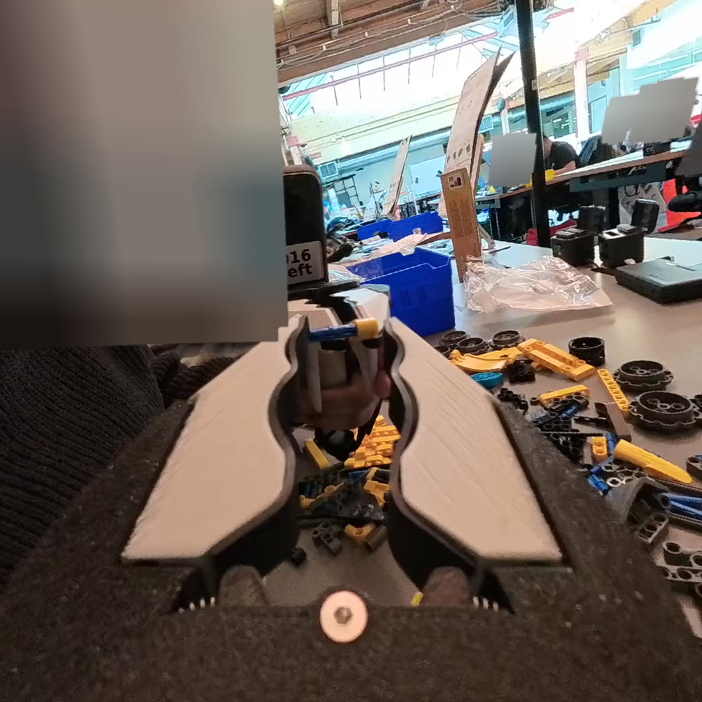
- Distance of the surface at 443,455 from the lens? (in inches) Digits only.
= 3.2
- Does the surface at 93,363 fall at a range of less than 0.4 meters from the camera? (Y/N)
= Y
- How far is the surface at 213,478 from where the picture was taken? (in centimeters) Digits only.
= 7.5
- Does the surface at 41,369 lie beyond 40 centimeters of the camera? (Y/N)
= N
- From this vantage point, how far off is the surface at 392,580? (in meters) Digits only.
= 0.220
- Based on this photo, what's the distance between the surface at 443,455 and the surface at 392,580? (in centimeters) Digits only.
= 17.6
